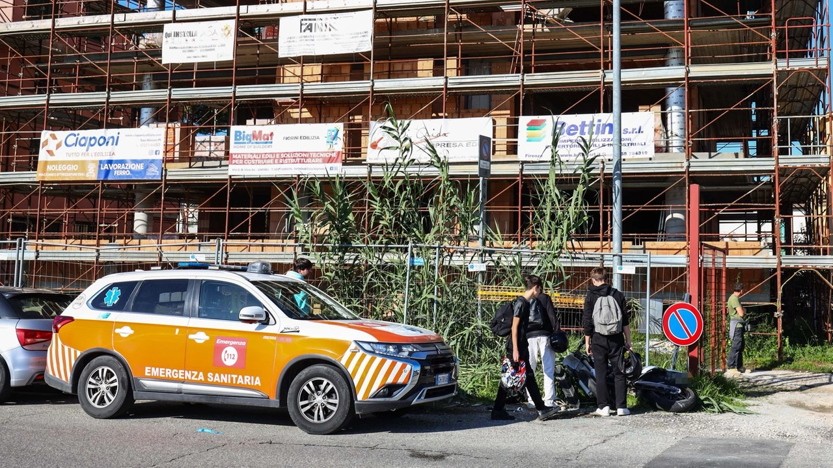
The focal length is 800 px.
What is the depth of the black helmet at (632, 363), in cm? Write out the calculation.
Edge pixels: (632, 350), (632, 380)
Actual span ≈ 36.8 cm
Apparent span = 380 - 350 = 30 px
Distance = focal length × actual span / apparent span = 800 × 36.8 / 30 = 981.3 cm
